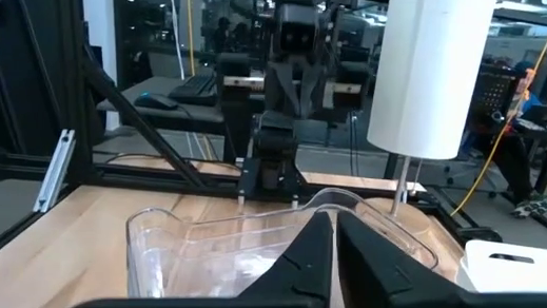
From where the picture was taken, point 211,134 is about 108cm away.
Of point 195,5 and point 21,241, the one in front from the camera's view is point 21,241.
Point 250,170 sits 72cm from the camera.
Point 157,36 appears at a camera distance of 357cm.
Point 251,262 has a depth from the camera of 51cm.
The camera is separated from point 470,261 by 36cm.
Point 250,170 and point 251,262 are 25cm apart.
